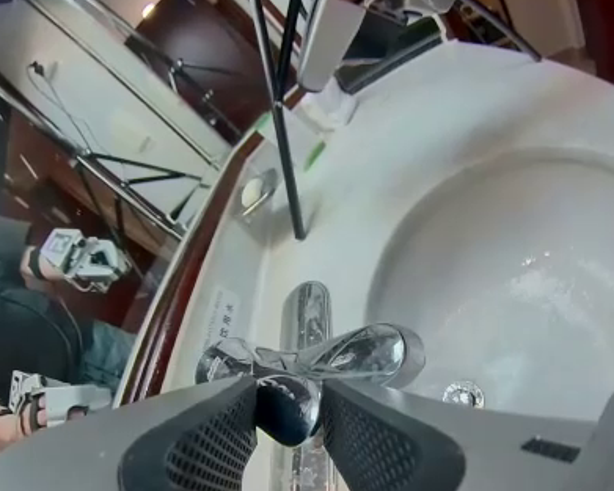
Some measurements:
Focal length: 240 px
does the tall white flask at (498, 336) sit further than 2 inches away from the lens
can't see any tall white flask
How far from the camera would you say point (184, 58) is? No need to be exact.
22 inches
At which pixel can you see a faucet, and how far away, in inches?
(363, 353), 5 inches
